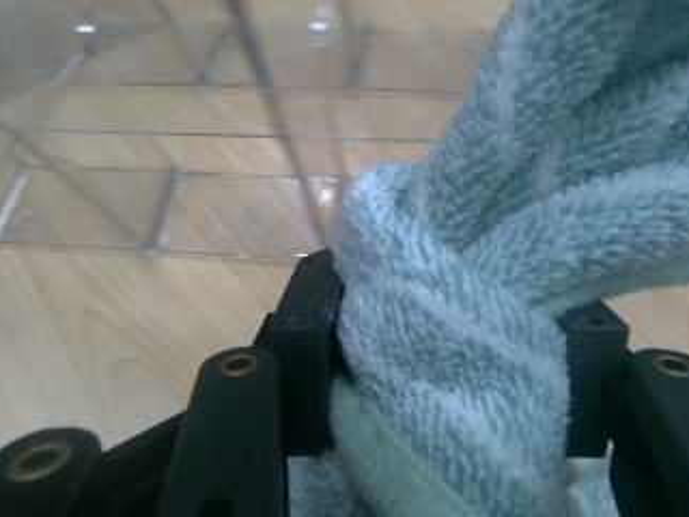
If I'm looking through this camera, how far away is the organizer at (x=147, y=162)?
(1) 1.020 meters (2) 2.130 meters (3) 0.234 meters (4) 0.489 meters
(3)
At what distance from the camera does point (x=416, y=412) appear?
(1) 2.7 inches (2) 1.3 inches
(1)
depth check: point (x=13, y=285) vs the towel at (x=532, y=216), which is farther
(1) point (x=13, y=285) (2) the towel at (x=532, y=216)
(1)
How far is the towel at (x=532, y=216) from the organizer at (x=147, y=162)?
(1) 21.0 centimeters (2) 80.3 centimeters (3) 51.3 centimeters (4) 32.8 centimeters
(1)
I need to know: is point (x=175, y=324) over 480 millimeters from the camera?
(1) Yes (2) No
(2)
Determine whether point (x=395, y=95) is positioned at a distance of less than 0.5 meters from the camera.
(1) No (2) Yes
(2)
